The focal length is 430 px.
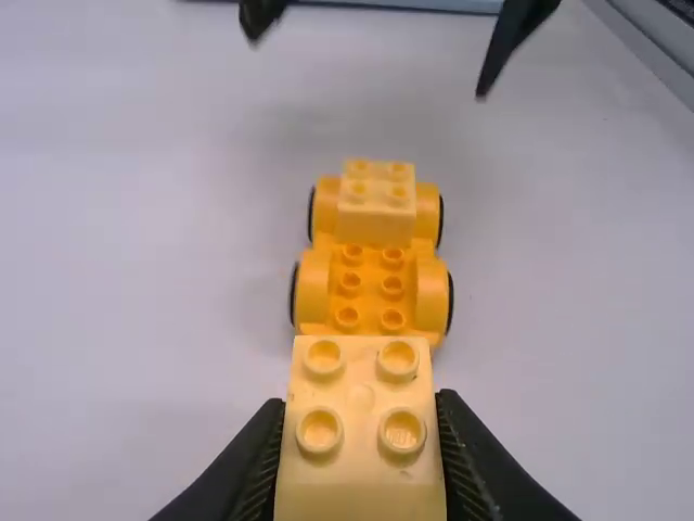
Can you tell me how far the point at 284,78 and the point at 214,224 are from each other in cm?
16.6

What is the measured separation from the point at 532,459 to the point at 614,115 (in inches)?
10.89

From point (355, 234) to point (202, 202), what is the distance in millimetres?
97

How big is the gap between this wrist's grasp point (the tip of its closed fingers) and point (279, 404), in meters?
0.019

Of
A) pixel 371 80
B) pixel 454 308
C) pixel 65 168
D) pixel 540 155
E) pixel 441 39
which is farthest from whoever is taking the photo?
pixel 441 39

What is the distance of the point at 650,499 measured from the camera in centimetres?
13.8

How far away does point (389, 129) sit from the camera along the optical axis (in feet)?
0.928

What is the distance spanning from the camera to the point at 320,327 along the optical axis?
0.500ft

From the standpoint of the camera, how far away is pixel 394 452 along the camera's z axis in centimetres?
8.1

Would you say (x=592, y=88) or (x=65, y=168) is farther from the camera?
(x=592, y=88)

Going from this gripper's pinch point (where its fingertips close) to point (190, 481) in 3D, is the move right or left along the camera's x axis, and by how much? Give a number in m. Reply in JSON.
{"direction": "left", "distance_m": 0.054}

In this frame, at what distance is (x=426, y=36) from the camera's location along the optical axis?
39.6 cm

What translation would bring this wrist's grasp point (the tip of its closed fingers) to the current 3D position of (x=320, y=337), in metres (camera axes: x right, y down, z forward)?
(-0.009, -0.018, 0.004)

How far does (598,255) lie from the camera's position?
213mm

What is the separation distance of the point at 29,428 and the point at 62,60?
12.13 inches

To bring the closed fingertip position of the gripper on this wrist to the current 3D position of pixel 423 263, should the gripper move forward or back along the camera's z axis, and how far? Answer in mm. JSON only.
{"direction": "forward", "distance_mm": 67}

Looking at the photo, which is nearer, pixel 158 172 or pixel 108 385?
pixel 108 385

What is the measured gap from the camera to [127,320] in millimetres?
174

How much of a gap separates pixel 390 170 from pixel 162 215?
0.121m

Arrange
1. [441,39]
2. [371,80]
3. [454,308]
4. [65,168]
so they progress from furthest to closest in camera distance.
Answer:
[441,39] > [371,80] > [65,168] > [454,308]

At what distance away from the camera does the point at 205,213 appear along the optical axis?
22.0cm

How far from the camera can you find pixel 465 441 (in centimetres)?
7.0

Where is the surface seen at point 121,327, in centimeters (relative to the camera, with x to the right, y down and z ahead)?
(-9.6, 2.6, 17.2)

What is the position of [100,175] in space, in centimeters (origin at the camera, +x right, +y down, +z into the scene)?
(-14.4, -5.0, 23.6)

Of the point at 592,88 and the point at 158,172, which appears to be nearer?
the point at 158,172

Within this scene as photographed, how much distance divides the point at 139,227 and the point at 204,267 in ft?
0.151

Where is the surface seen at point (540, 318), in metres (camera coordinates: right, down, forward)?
(0.081, 0.024, 0.185)
